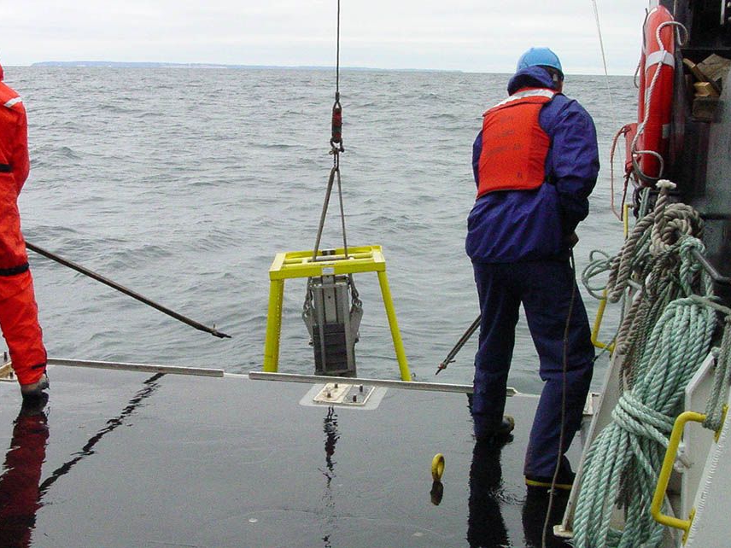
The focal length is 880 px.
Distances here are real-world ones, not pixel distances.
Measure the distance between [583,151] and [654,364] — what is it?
931 mm

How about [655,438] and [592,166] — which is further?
[592,166]

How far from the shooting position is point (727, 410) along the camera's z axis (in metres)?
2.22

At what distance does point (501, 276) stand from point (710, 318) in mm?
988

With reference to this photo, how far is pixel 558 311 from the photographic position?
337cm

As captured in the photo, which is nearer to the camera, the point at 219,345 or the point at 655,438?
the point at 655,438

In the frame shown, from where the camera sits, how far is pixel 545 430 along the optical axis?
3389mm

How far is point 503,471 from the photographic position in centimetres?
359

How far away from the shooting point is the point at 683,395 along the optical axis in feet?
8.66

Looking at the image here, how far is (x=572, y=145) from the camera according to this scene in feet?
10.7

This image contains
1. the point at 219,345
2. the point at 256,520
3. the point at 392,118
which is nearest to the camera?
the point at 256,520

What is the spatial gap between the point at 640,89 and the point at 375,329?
20.3 feet

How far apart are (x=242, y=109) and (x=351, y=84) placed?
25.3m

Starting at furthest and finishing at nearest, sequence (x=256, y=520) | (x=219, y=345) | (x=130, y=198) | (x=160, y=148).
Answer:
(x=160, y=148)
(x=130, y=198)
(x=219, y=345)
(x=256, y=520)

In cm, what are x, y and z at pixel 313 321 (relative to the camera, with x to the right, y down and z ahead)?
(-30, 28, 514)

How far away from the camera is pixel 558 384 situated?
338cm

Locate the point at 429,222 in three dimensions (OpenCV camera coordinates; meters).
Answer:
(1.11, -0.90, 15.40)

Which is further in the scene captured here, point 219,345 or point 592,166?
point 219,345

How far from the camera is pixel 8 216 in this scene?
13.1ft

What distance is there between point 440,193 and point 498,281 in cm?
1477

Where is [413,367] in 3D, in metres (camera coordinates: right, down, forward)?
(0.47, 0.91, 8.63)

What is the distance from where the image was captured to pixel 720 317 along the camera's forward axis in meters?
2.64

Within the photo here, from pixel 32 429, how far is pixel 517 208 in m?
2.39
